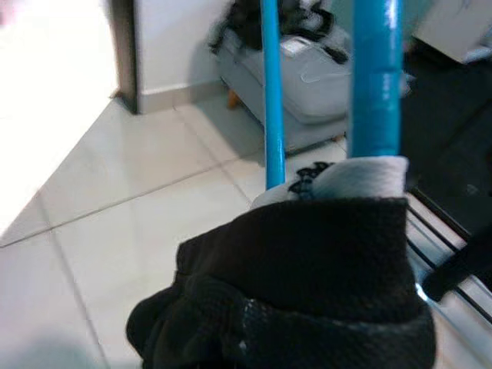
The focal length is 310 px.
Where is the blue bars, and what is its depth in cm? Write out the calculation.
Pixel: (377, 77)
Endpoints: (353, 77), (399, 79)
Apparent span = √((399 - 353)² + (79 - 77)²) = 46 px
Actual span ≈ 1.1 cm
Distance = focal length · actual span / apparent span = 310 · 1.1 / 46 = 7.4 cm
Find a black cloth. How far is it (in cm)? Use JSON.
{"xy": [307, 284], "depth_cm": 7.0}
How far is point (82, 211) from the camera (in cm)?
95.5
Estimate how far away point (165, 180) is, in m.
1.10
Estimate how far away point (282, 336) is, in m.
0.07
